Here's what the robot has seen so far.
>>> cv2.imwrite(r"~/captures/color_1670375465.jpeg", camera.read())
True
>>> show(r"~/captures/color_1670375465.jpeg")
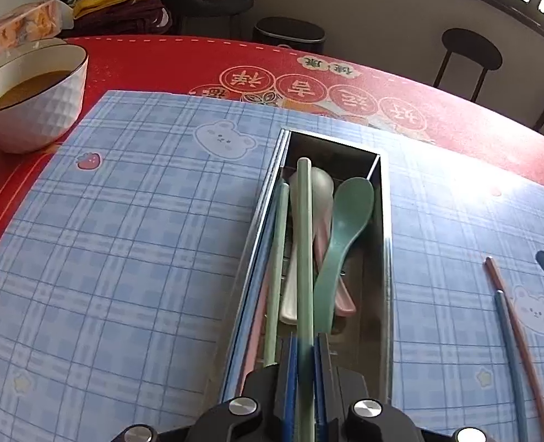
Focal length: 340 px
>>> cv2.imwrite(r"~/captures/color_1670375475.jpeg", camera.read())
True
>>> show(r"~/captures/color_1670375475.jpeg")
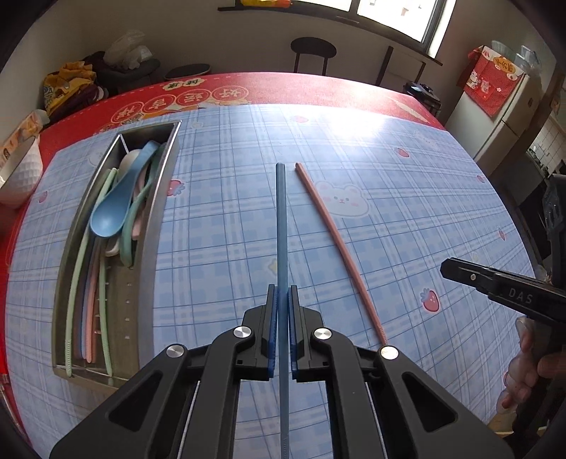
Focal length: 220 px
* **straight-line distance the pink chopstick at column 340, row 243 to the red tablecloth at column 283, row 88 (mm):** 364
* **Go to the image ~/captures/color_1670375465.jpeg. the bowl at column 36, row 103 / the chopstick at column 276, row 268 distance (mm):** 267
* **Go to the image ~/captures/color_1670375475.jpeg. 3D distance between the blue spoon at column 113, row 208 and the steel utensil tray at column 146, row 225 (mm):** 67
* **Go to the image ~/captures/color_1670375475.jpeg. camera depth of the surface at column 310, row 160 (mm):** 259
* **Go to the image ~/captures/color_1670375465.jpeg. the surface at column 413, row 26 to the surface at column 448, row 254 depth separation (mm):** 735
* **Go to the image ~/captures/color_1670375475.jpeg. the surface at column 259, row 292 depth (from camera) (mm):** 171
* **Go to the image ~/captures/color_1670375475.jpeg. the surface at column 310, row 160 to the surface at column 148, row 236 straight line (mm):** 202
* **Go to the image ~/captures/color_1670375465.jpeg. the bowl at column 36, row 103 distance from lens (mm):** 246
